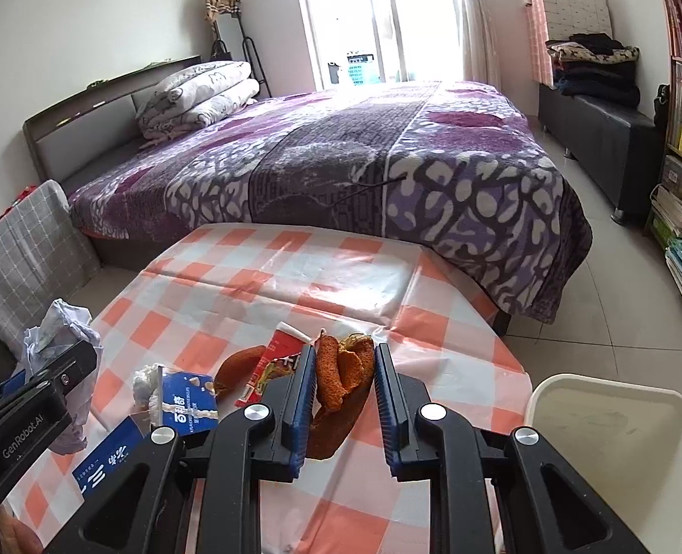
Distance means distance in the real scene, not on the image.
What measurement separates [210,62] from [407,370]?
6.851ft

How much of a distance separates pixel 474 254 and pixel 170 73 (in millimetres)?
2369

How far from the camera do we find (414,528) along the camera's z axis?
161 mm

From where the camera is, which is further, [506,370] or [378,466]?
[506,370]

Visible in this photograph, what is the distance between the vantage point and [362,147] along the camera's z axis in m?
0.512

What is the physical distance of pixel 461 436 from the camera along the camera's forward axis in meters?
0.063

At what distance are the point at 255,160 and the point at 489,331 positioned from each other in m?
0.523

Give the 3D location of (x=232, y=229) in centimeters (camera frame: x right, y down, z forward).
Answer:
(-20.3, -8.8, 54.8)

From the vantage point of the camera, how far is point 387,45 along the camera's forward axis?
191.4cm

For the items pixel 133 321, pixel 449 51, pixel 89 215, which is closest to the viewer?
pixel 133 321

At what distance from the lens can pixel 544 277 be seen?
0.392 meters

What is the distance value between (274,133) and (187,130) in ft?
3.550

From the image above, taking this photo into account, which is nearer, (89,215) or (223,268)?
(223,268)

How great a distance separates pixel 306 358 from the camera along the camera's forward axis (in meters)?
0.104

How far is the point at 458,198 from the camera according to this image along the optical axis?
41.0cm

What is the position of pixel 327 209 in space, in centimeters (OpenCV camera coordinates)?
(-2.1, -11.0, 49.8)

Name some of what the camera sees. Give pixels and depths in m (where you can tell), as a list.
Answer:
- blue box (182, 402): 0.232 m
- white tissue (144, 385): 0.261 m
- purple cover (347, 162): 0.478 m
- red snack packet (277, 357): 0.258 m
- white bin (613, 448)
- blue carton (106, 458)

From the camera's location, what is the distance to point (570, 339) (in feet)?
1.712
